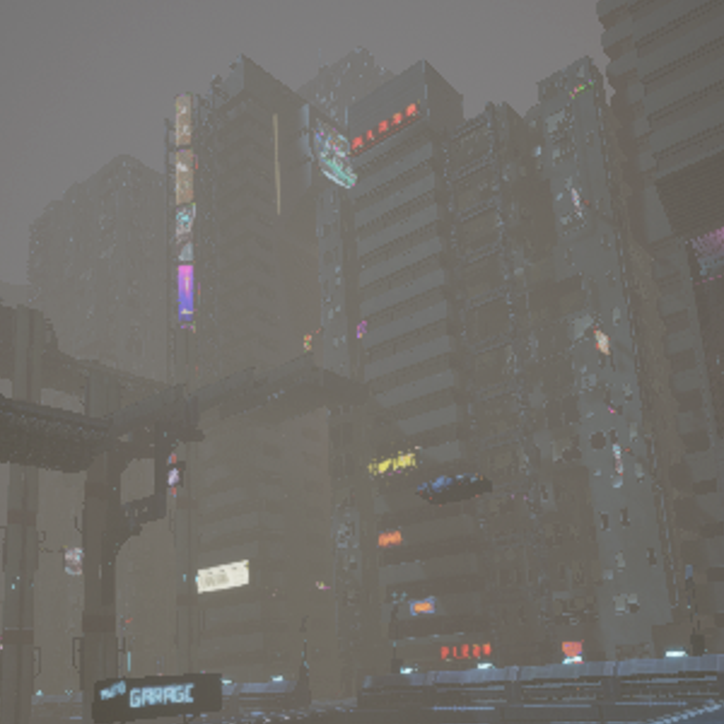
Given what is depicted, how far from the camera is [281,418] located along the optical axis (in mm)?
73697

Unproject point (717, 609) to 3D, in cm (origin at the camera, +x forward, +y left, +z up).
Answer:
(4880, -2382, -1655)

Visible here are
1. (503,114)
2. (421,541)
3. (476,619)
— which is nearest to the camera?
(476,619)

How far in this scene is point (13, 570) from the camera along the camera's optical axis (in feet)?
187

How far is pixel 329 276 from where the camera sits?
77.4m

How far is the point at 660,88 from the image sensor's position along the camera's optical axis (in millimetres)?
56167

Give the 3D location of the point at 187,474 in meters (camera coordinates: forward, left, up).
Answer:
(72.40, 16.34, -10.91)

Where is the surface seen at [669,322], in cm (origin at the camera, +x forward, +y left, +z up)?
(5736, -2274, 259)

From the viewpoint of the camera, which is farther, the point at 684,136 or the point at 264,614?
the point at 264,614

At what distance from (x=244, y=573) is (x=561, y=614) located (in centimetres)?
3299

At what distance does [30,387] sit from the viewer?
207ft

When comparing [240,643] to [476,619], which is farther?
[240,643]

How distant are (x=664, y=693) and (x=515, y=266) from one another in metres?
37.4

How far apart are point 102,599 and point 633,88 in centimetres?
5531

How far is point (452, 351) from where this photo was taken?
63.8 m

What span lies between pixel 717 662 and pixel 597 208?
36793 mm

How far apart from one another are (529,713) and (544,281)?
34544 mm

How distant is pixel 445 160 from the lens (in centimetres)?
7086

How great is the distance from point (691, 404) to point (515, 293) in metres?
16.2

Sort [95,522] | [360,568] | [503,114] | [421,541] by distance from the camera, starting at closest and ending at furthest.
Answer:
1. [95,522]
2. [421,541]
3. [360,568]
4. [503,114]

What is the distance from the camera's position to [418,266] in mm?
68617

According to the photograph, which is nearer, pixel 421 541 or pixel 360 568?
pixel 421 541

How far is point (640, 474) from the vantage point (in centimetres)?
5342
